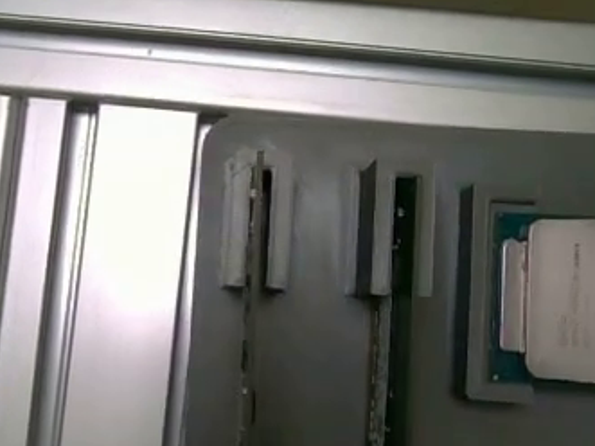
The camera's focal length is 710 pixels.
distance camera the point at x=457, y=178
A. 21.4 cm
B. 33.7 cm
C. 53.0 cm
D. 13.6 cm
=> A
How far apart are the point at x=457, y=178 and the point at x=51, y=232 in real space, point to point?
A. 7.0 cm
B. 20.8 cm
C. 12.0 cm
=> C
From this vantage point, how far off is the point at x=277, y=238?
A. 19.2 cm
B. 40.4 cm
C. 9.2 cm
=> A
